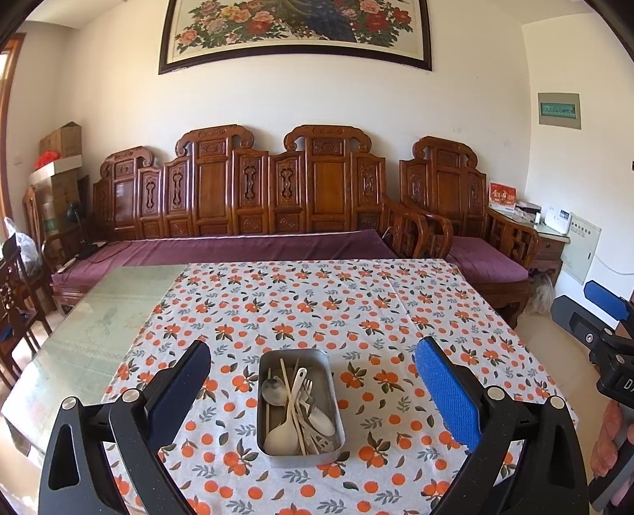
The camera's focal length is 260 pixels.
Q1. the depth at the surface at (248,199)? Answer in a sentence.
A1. Seen from the camera, the surface at (248,199) lies at a depth of 146.2 cm.

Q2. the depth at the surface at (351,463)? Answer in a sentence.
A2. Seen from the camera, the surface at (351,463) lies at a depth of 28.5 cm.

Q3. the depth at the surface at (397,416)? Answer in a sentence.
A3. Seen from the camera, the surface at (397,416) lies at a depth of 36.1 cm.

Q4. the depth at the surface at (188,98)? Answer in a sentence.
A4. Seen from the camera, the surface at (188,98) lies at a depth of 126.3 cm.

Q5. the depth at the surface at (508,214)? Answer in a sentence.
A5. Seen from the camera, the surface at (508,214) lies at a depth of 142.3 cm.

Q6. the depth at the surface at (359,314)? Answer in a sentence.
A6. Seen from the camera, the surface at (359,314) lies at a depth of 63.1 cm.

